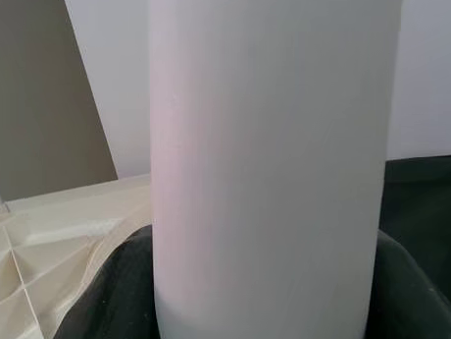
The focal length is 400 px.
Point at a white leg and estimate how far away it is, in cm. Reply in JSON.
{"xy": [273, 61], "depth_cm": 5.4}
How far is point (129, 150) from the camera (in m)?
0.550
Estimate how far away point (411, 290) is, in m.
0.061
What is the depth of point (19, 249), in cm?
40.9
